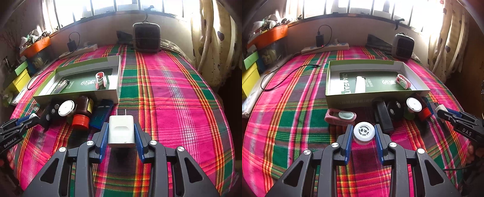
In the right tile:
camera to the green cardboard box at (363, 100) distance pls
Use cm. 16.0
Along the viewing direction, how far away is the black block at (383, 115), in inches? 5.5
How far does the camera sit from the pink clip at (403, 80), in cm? 23.0
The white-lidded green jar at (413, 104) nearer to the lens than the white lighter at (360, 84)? Yes.
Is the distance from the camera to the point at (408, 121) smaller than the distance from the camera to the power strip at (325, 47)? Yes.
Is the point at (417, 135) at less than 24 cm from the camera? Yes.
